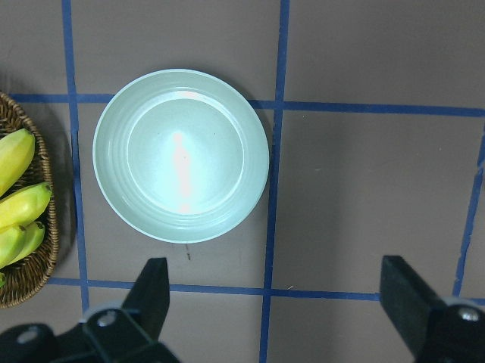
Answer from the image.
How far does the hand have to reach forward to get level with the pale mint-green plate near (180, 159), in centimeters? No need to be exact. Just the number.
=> 26
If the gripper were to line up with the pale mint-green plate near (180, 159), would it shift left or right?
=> left
